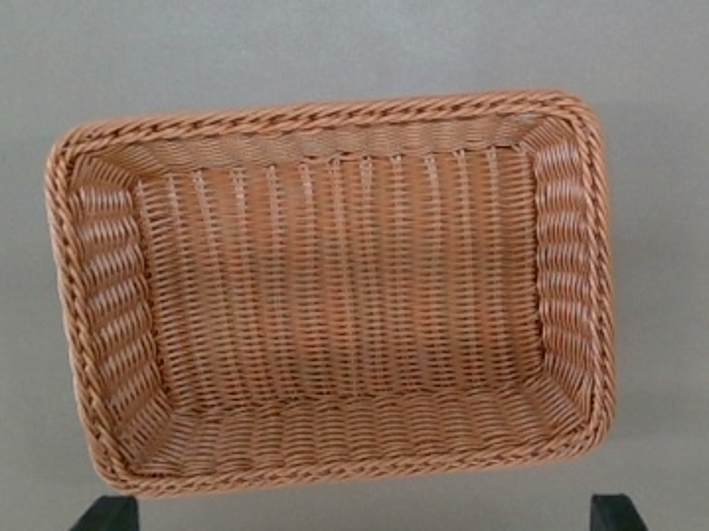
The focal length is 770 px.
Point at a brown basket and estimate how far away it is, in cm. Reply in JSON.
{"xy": [318, 293], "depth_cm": 53.6}
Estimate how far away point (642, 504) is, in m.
0.579
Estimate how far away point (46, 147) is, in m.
0.513
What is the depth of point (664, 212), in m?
0.545
